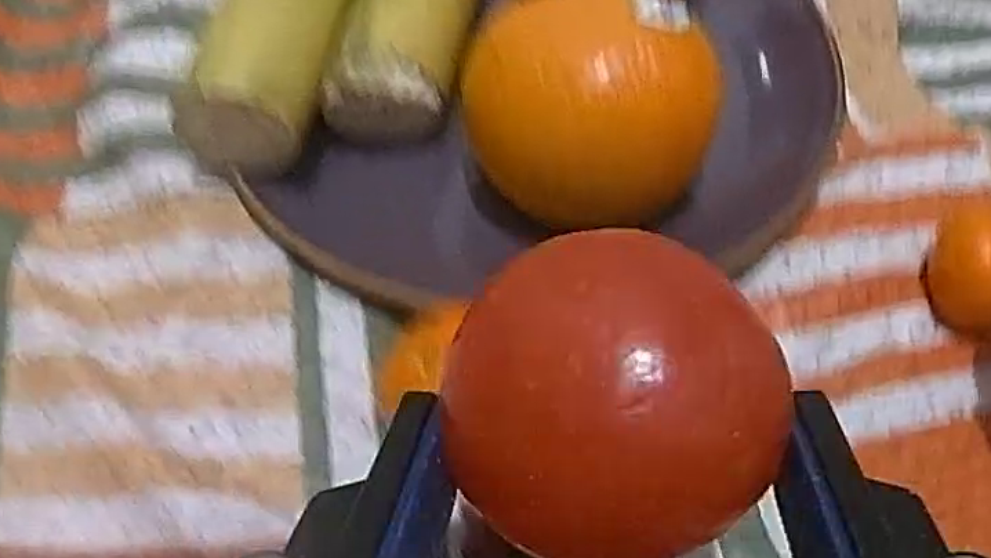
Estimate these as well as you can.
Relative to the red tomato seen at column 614, row 399, the small orange seen at column 980, row 264 in camera depth is farther.
Moving the small orange seen at column 980, row 264 over to the red tomato seen at column 614, row 399 requires a horizontal shift in the frame to the left.
Carrying the purple plate seen at column 757, row 137 to the small orange seen at column 980, row 264 means a horizontal move to the right in the frame.
Looking at the image, the red tomato seen at column 614, row 399 is positioned relative to the purple plate seen at column 757, row 137 in this vertical direction: down.
Pushing the red tomato seen at column 614, row 399 to the purple plate seen at column 757, row 137 moves it, in depth from the camera, farther
